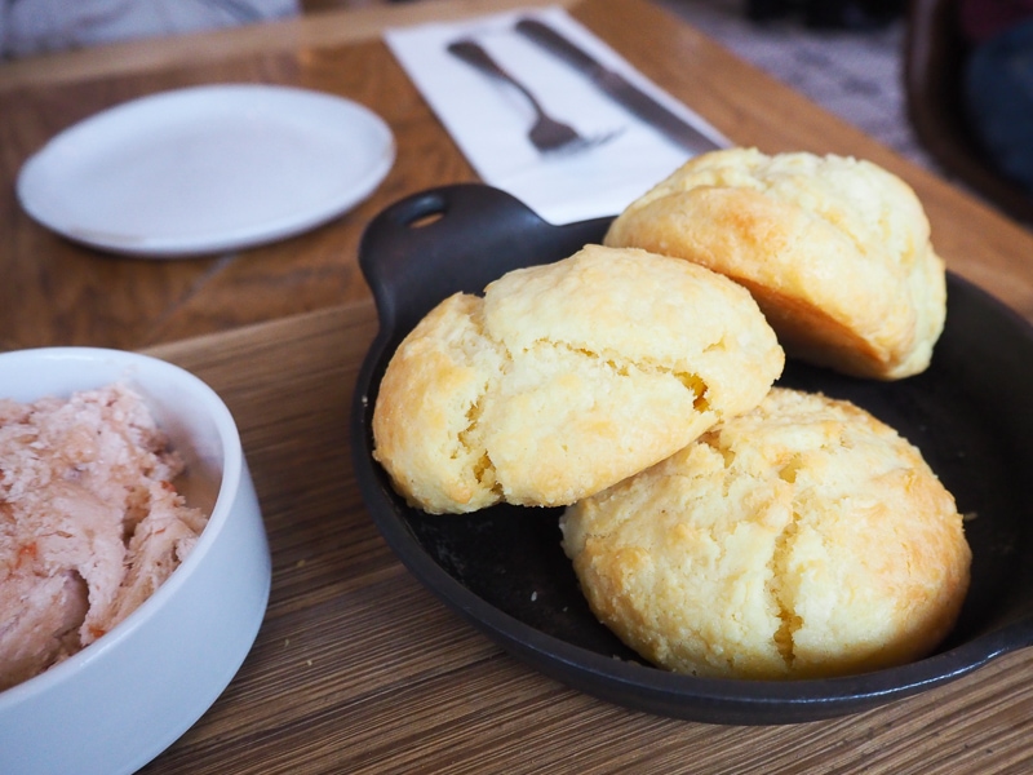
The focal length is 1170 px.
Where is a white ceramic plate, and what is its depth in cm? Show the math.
Position in the image: (207, 169)
Edges: (18, 193), (393, 146)
Size in the image = √((393 - 18)² + (193 - 146)²) = 378 px
Real size ≈ 15.5 cm
Distance from the camera = focal length × real size / size in the image = 1170 × 15.5 / 378 = 48.0 cm
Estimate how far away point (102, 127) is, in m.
0.506
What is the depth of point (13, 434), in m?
0.304
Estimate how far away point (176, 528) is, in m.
0.292
